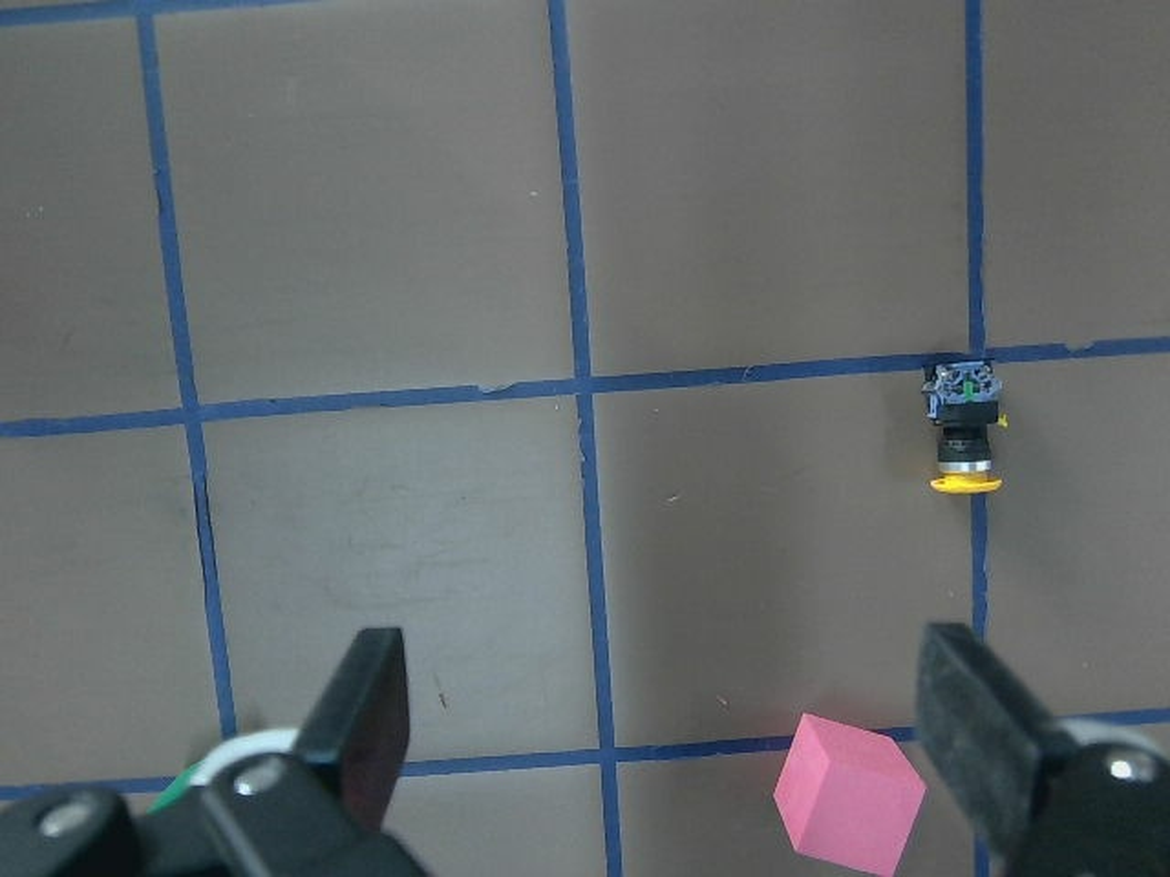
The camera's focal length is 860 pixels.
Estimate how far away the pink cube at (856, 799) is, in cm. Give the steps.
True size ≈ 7.9 cm
Opposite edges: (783, 773), (912, 819)
Apparent size = √((912 − 783)² + (819 − 773)²) = 137 px
Depth = focal length × true size ÷ apparent size = 860 × 7.9 ÷ 137 = 49.6 cm
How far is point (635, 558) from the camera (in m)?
0.530
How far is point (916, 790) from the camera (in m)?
0.479
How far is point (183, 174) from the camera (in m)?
0.499
